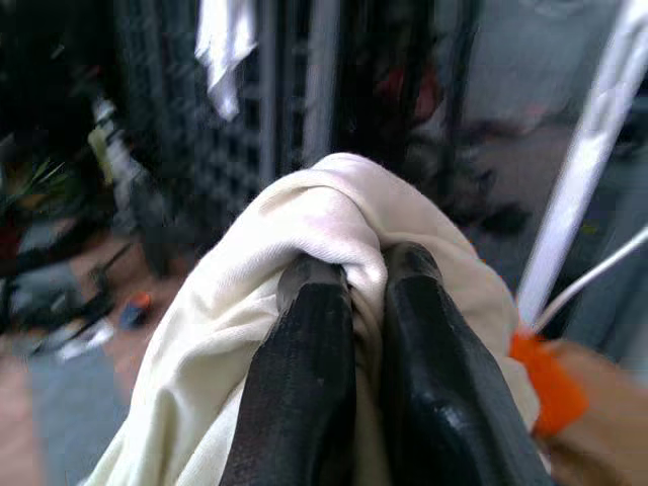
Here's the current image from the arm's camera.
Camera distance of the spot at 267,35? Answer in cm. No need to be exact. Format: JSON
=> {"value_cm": 105}
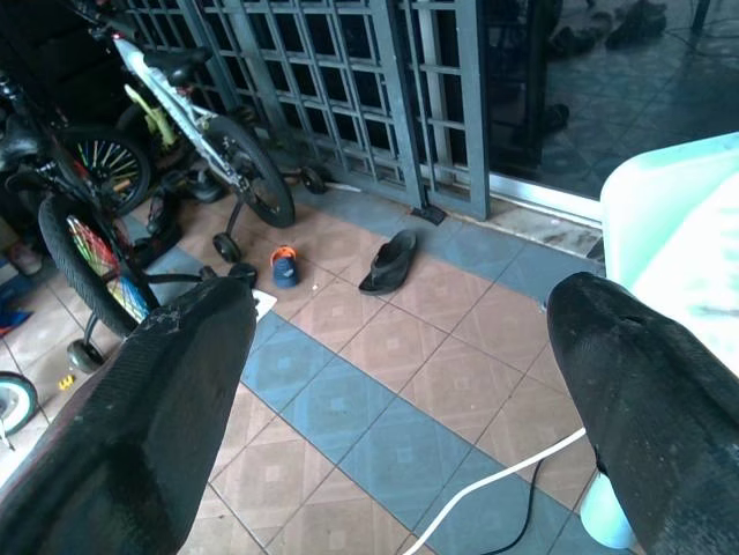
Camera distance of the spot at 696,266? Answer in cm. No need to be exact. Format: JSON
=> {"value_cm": 30}
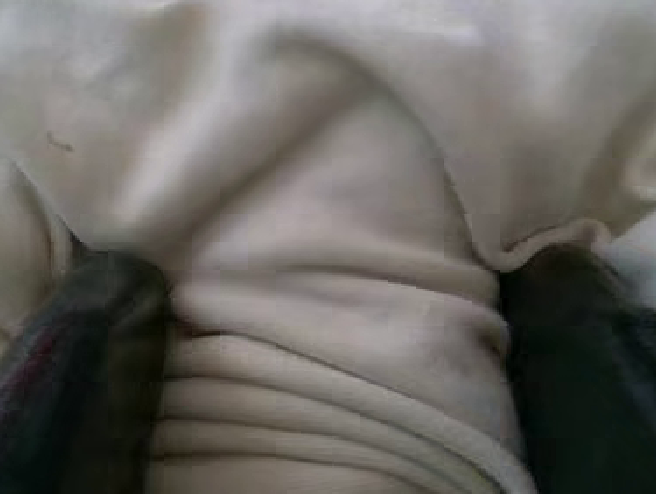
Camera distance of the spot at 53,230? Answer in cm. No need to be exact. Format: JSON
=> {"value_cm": 9}
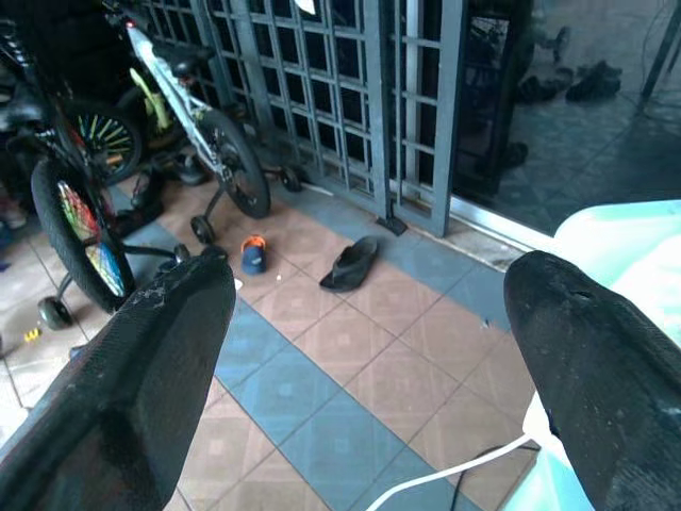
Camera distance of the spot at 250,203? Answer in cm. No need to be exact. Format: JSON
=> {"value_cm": 146}
